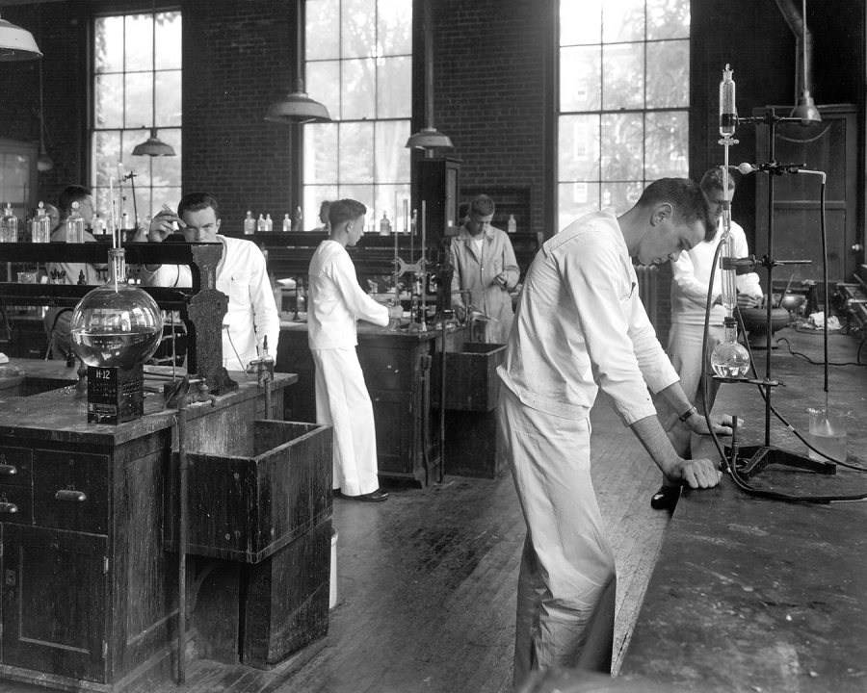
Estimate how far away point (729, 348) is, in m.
2.38
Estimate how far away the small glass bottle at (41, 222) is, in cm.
527.7
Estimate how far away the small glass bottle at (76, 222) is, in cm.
510.2
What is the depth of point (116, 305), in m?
2.67
